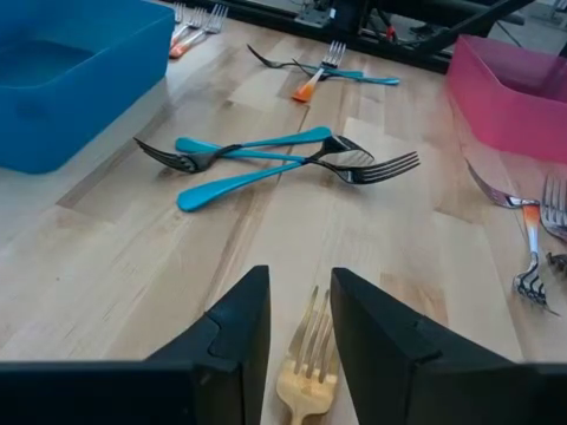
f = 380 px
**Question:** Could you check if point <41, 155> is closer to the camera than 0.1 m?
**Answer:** No.

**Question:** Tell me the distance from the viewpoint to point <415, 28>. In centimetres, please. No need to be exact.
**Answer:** 73

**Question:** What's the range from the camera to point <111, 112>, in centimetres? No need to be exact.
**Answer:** 33

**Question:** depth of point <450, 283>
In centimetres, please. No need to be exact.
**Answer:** 27

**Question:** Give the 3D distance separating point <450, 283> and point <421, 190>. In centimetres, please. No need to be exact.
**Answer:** 11

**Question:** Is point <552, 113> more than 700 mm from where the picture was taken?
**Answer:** No.

